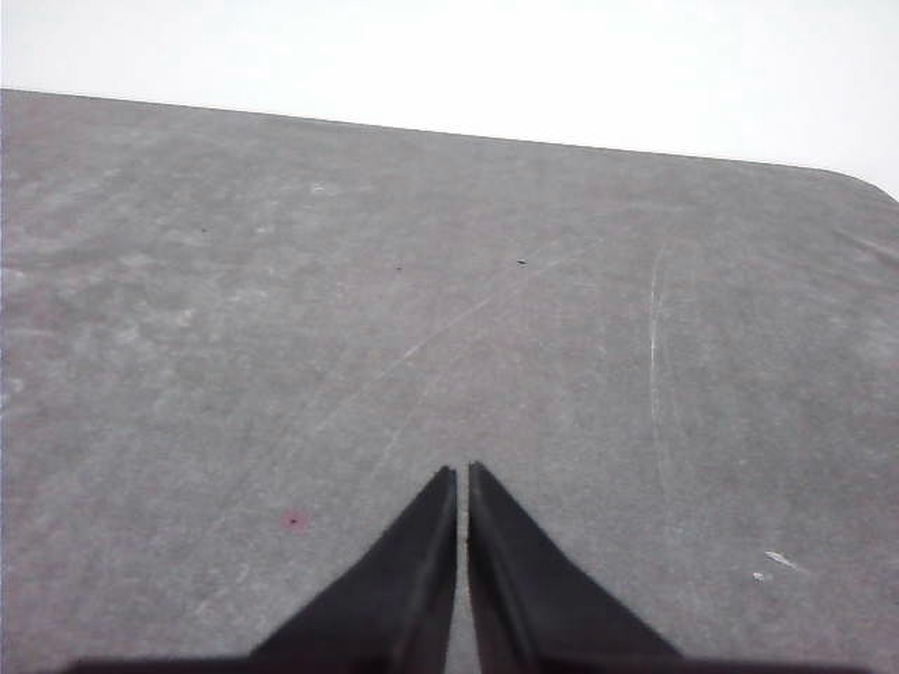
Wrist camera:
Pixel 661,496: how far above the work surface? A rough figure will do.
0 centimetres
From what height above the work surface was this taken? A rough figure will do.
21 centimetres
